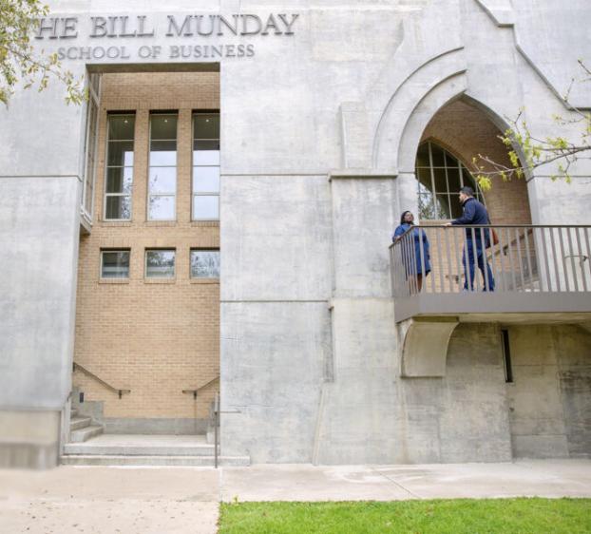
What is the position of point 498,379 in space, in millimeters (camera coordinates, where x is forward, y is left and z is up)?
(10070, -3831, -2126)

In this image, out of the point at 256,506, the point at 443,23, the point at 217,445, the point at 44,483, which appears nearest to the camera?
the point at 44,483

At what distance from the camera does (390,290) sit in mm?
10312

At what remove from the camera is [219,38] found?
37.8ft

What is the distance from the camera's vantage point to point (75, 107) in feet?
36.3

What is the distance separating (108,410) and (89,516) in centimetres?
620

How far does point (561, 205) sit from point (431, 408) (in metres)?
4.96

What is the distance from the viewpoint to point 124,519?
19.3 ft

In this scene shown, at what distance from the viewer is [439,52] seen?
11.3 metres

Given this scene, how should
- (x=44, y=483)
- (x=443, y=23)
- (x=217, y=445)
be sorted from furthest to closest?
(x=443, y=23)
(x=217, y=445)
(x=44, y=483)

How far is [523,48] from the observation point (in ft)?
38.0

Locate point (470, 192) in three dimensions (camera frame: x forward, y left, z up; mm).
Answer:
(9398, -3089, 1314)

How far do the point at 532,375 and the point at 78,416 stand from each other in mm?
9657

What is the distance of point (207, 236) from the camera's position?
12.8 metres

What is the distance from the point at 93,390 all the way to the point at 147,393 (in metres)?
1.24

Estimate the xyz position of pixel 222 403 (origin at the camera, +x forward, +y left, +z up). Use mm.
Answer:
(9930, 1353, -2539)

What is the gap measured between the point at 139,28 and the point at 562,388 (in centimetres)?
1160

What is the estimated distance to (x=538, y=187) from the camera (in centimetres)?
1095

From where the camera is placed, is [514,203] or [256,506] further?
[514,203]

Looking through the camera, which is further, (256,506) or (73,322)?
(73,322)

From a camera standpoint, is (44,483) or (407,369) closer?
(44,483)

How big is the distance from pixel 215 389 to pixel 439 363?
5.04m

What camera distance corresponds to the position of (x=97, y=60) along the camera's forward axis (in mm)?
11305
